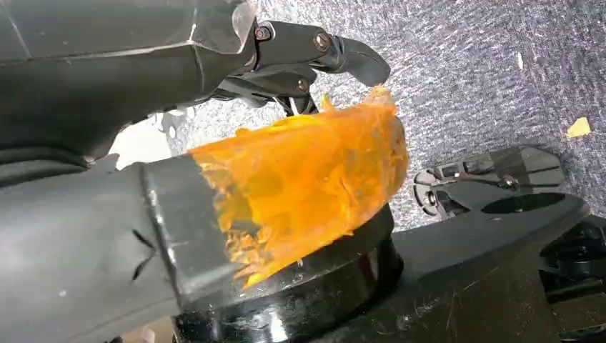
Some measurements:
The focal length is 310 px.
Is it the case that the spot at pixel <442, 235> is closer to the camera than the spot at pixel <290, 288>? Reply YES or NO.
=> NO
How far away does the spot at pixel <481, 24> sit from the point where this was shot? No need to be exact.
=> 33 cm
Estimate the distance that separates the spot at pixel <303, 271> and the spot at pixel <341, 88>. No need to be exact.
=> 39 cm
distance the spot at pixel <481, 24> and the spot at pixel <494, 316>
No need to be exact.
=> 33 cm
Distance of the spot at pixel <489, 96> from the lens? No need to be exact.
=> 34 cm
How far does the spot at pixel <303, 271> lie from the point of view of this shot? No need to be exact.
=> 8 cm
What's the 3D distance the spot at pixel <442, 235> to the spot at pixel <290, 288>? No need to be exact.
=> 9 cm
